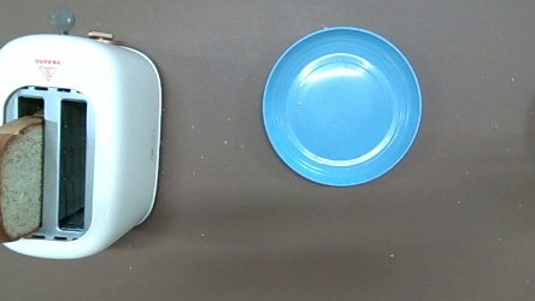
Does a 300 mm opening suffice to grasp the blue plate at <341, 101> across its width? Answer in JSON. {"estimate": true}
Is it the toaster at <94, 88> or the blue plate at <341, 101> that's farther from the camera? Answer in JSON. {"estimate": "blue plate"}
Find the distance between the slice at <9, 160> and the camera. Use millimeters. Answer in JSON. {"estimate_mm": 394}
